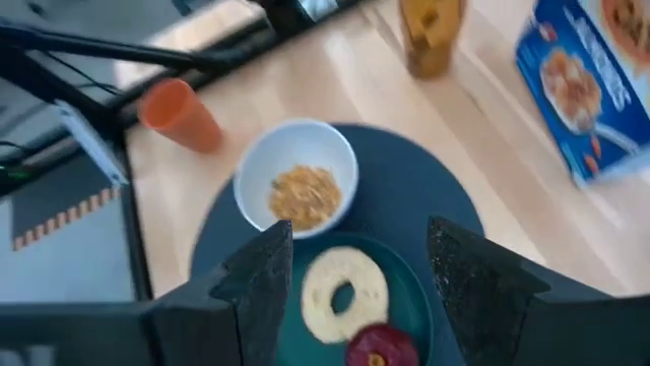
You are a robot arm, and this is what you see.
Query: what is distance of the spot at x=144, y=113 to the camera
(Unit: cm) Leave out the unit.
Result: 45.5
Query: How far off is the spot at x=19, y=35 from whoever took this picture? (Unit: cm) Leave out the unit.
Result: 41.4
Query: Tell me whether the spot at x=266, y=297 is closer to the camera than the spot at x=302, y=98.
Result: yes
